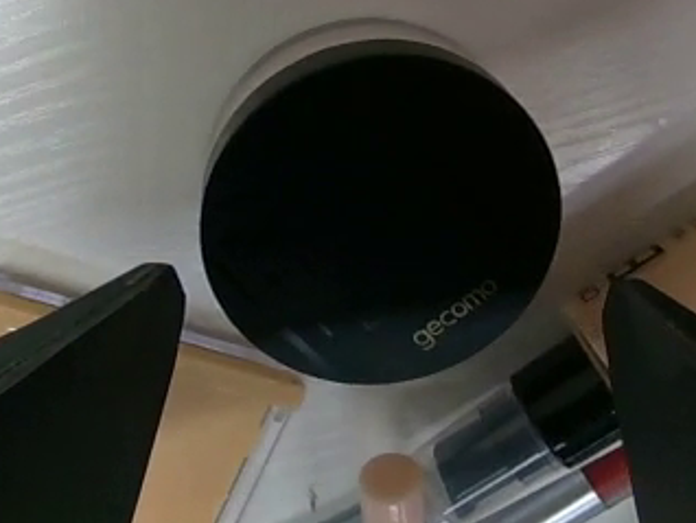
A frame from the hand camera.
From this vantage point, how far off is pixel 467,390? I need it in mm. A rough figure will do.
195 mm
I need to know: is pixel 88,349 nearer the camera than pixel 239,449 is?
Yes
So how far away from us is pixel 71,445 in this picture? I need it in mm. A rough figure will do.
112 mm
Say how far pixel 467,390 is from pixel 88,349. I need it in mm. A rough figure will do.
101 mm
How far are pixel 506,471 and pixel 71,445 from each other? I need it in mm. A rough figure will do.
95 mm
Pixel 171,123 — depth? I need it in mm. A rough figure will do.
159 mm
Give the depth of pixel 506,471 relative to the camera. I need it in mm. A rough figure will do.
177 mm
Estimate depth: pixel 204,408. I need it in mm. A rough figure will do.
179 mm
